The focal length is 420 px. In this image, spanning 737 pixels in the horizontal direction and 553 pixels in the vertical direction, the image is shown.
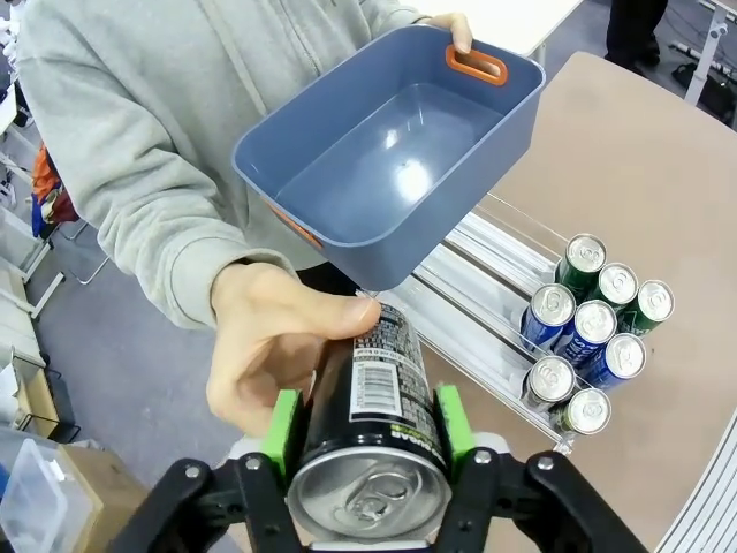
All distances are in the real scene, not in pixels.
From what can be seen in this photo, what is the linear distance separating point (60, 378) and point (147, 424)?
0.75 metres

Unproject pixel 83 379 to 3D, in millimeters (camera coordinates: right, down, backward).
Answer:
(-1527, 532, -1785)

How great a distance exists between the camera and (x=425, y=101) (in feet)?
1.56

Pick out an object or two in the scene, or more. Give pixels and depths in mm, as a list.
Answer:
- dark can [371, 399]: 123 mm

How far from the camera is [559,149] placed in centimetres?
67.8

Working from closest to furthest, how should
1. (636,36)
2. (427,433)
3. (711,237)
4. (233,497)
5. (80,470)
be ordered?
(233,497) < (427,433) < (711,237) < (80,470) < (636,36)

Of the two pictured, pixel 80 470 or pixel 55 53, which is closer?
pixel 55 53

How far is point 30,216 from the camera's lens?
224.4 centimetres

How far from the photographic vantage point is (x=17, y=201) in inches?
91.88

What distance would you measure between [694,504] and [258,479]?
0.80m

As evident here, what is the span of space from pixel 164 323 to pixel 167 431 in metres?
0.52

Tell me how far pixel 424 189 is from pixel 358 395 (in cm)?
32.8

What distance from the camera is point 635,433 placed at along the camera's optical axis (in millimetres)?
473

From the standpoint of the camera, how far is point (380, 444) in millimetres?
104

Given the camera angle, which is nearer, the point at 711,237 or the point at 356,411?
the point at 356,411

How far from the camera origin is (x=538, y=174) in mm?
667

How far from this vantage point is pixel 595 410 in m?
0.40

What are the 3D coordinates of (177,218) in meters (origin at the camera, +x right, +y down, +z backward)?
(-0.164, -0.052, -0.324)
